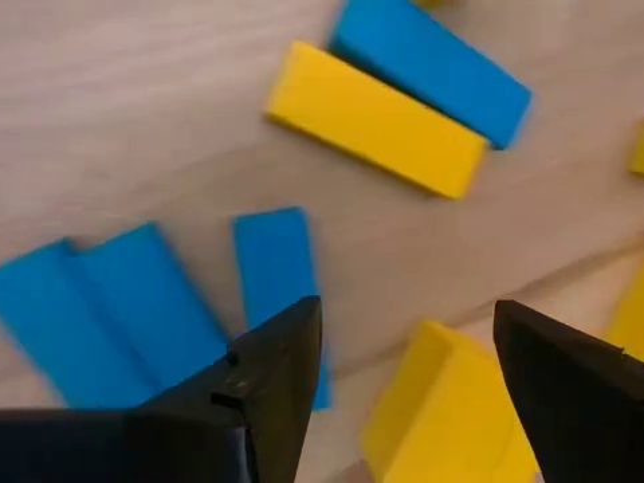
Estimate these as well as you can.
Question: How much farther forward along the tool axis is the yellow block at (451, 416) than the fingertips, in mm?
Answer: 34 mm

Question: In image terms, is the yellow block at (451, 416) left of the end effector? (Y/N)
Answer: N

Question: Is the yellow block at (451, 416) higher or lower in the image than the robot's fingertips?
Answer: lower

